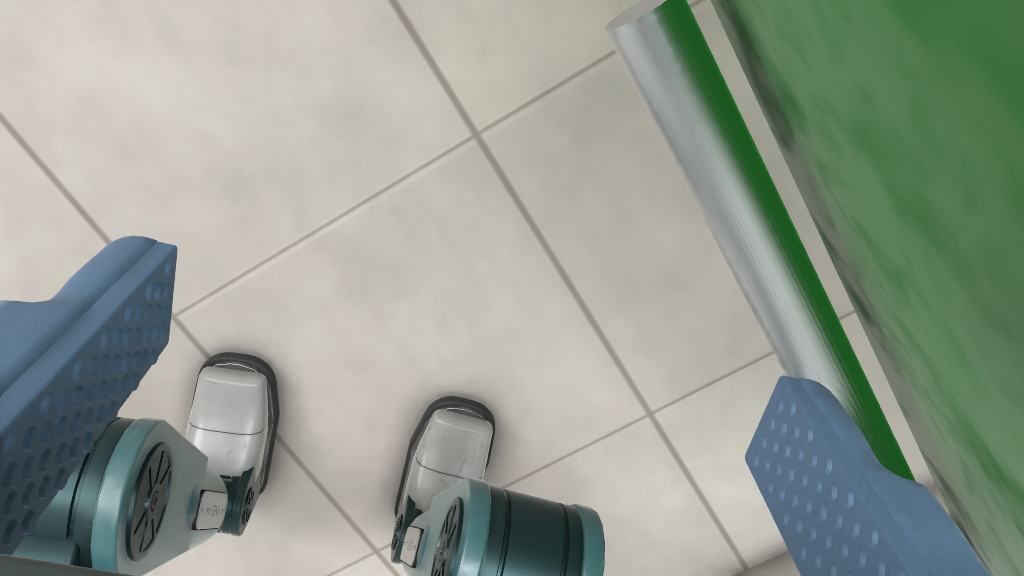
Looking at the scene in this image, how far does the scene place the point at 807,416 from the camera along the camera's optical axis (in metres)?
0.142

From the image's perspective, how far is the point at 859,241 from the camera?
0.211 m

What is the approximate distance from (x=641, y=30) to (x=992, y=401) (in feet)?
0.386

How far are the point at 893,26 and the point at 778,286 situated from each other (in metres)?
0.128

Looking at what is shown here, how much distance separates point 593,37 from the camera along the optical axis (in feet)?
2.662

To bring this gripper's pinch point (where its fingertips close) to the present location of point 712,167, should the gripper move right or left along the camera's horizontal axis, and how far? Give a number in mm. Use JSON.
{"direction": "right", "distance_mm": 60}

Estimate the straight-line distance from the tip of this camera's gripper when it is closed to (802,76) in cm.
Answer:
9.5

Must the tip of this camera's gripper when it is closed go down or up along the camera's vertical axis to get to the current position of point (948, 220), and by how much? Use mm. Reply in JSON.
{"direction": "up", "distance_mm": 25}

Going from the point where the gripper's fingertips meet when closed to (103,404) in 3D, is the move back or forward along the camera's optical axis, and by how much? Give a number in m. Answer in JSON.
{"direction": "back", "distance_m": 0.032}

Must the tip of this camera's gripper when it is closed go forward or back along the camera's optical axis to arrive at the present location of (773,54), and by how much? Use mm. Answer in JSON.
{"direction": "forward", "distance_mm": 42}

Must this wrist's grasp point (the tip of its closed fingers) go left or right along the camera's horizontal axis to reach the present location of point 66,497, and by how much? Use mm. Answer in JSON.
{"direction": "left", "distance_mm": 253}

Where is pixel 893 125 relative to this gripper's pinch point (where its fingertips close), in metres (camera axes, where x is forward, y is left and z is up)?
(-0.012, -0.071, 0.041)

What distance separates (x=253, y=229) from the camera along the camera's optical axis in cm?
88.3

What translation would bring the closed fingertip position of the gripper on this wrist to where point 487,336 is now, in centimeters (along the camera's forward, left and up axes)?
(79.2, 2.3, -4.3)

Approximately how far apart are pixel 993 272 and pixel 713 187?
10.1 cm

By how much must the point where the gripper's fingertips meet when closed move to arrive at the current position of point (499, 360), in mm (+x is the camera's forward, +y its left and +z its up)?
(806, 9, -72)

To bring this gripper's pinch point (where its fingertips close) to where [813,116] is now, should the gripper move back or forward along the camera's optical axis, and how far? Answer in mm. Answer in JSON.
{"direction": "forward", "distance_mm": 37}

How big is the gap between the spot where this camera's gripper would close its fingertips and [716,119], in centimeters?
10.6

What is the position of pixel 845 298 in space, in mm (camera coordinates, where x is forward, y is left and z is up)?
(938, -381, -12)

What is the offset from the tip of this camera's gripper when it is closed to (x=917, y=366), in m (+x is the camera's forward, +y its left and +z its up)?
(0.072, -0.116, -0.008)
